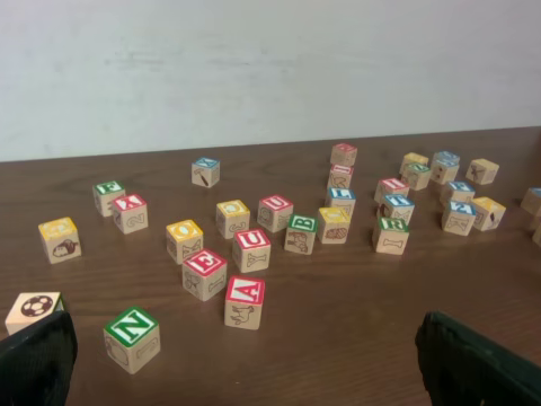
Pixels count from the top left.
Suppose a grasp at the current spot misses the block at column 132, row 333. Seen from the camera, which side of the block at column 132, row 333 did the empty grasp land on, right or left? Right.
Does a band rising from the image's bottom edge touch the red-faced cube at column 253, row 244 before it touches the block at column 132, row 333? No.
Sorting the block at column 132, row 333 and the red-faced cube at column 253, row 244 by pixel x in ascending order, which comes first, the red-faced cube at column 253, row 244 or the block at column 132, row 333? The block.
